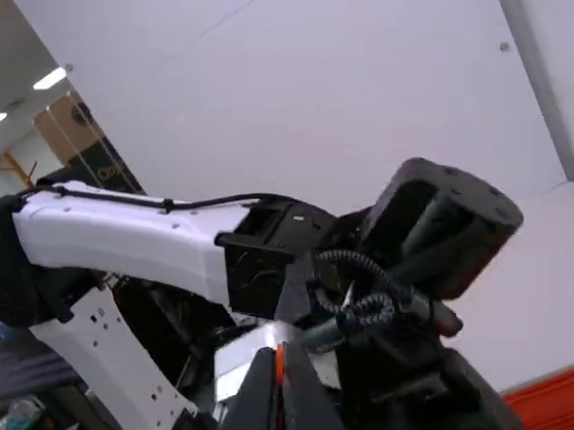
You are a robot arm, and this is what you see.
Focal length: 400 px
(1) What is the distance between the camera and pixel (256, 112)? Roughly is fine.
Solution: 79 centimeters
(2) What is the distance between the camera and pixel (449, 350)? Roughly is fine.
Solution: 18 centimeters
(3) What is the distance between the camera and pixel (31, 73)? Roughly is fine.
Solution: 364 centimeters
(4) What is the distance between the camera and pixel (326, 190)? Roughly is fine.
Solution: 83 centimeters
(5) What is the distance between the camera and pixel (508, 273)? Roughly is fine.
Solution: 67 centimeters
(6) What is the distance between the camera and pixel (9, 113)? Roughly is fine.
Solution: 372 centimeters
